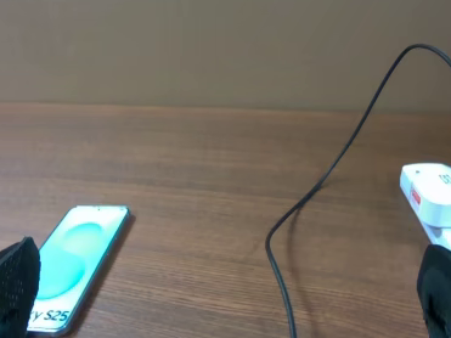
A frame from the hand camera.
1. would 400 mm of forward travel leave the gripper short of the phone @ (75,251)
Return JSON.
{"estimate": false}
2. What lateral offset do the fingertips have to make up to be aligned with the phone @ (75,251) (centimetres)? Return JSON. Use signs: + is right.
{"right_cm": -14.5}
